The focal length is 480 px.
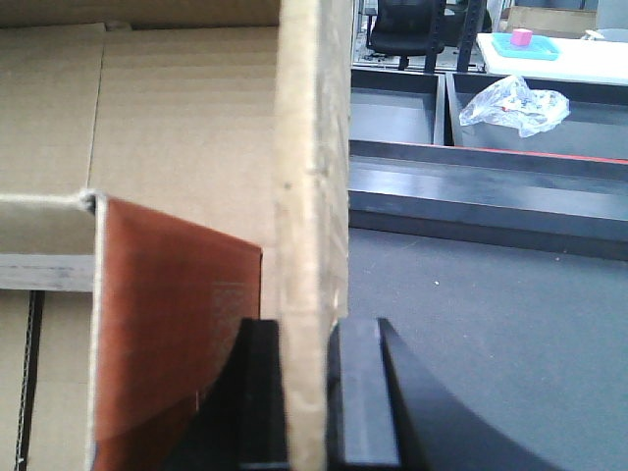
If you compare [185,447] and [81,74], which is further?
[81,74]

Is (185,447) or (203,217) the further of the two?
(203,217)

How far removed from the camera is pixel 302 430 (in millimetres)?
75

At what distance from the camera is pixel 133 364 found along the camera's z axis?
10.4 centimetres

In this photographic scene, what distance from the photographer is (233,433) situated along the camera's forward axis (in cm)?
7.7

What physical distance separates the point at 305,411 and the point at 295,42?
0.062 metres

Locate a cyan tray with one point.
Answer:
(546, 51)

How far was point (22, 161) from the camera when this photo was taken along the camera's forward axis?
29.9 cm

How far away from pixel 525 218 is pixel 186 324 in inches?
29.42

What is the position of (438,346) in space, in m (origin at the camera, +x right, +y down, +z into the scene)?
(0.159, 0.165, 0.631)

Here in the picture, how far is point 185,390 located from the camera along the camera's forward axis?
0.442 feet

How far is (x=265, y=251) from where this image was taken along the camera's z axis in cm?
26.8

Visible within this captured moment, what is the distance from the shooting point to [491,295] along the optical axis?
0.711 meters

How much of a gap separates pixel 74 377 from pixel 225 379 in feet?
0.703

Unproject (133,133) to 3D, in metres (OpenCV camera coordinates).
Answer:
(-0.109, -0.052, 0.293)

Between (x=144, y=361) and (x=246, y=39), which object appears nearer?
(x=144, y=361)

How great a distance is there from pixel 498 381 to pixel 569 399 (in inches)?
3.06

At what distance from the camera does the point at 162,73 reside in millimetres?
297

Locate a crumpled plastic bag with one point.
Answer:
(512, 102)
